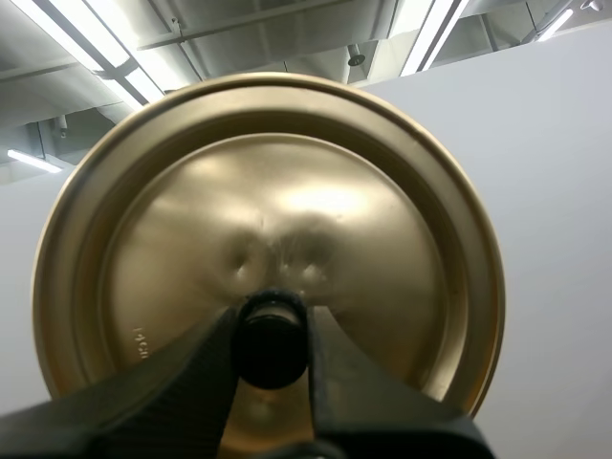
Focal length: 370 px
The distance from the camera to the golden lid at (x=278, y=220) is 15.0 centimetres.
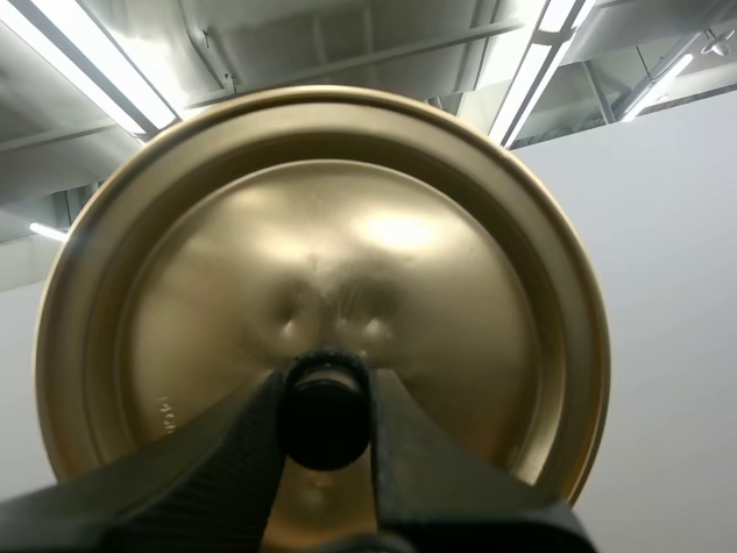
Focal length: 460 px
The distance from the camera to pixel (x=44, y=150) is 280.7 centimetres.
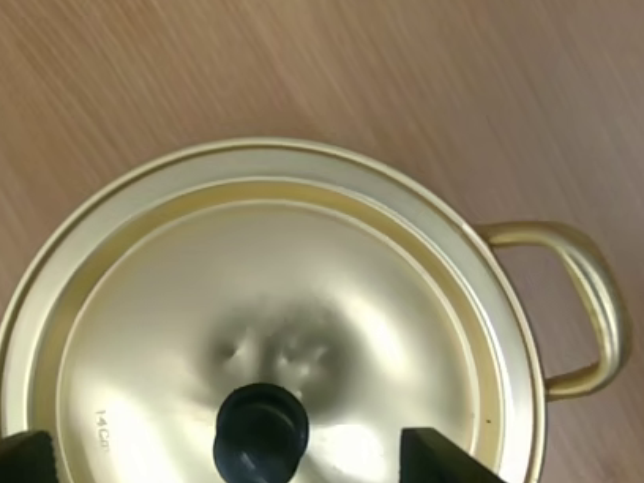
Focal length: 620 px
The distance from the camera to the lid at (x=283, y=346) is 18.7 centimetres.
